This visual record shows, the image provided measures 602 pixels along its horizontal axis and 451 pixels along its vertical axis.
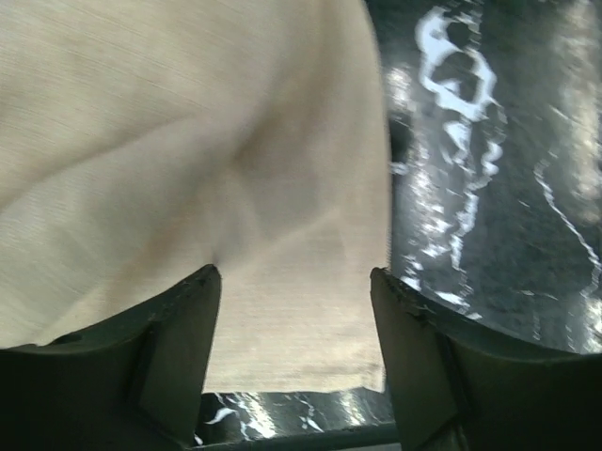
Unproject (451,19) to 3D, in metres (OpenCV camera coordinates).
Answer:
(0.055, -0.078, 0.135)

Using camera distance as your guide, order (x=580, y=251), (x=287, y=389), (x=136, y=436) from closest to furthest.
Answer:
(x=136, y=436), (x=580, y=251), (x=287, y=389)

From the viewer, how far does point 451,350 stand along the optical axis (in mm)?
72

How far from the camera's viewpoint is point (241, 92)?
152 millimetres

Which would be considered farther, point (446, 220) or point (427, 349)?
point (446, 220)

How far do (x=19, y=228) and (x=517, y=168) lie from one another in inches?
8.75

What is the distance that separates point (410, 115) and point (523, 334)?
0.125 meters

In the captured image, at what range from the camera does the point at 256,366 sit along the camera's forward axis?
209 mm

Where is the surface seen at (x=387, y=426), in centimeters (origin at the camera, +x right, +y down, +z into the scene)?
(5.0, 11.8, 21.7)

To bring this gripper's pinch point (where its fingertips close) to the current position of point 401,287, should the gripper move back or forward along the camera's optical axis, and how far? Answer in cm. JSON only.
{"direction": "back", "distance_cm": 3.1}

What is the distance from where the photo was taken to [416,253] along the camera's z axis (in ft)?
0.566

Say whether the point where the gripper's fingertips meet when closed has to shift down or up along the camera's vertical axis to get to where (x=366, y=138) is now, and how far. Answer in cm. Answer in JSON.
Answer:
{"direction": "up", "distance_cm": 5.7}

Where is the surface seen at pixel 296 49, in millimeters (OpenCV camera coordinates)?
(-2, -71, 145)

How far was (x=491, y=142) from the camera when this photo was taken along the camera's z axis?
0.493ft

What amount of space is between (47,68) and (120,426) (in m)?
0.157

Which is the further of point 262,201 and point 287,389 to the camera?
point 287,389

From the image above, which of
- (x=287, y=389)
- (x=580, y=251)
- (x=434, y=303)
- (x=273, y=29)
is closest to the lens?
(x=434, y=303)

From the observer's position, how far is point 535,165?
0.152 metres

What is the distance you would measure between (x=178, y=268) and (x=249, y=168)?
6.4cm

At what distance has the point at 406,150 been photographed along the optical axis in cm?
15.5

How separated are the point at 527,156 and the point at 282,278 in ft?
0.399

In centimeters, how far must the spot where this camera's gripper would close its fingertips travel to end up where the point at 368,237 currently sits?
4.2

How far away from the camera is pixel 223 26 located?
0.471 feet

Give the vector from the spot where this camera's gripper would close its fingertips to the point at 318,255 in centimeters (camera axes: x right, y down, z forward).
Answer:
(1.0, -0.7, 2.8)

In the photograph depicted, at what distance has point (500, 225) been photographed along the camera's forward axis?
0.163m

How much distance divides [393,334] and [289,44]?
0.115 metres

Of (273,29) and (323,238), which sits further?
(323,238)
